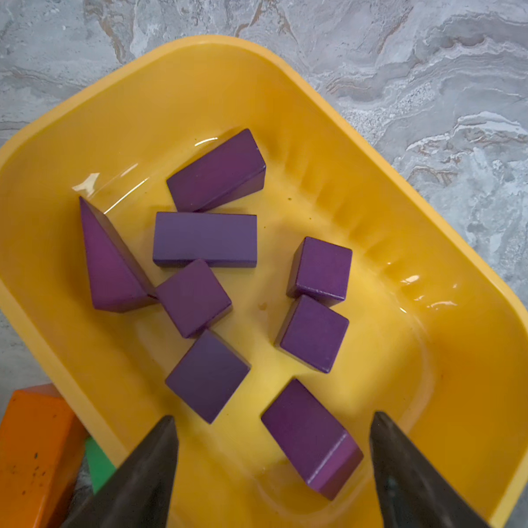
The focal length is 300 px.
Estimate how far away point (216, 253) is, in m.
0.17
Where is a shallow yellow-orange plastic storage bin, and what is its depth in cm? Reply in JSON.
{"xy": [441, 360], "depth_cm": 18.1}
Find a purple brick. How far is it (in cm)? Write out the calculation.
Pixel: (320, 449)
Edge pixels: (290, 461), (334, 418)
Size in pixels = √((334 − 290)² + (461 − 418)²) = 62 px
Real size ≈ 2.9 cm
Distance = focal length × real size / size in pixels = 300 × 2.9 / 62 = 14.0 cm
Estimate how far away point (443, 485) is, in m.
0.07
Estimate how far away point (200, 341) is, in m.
0.15
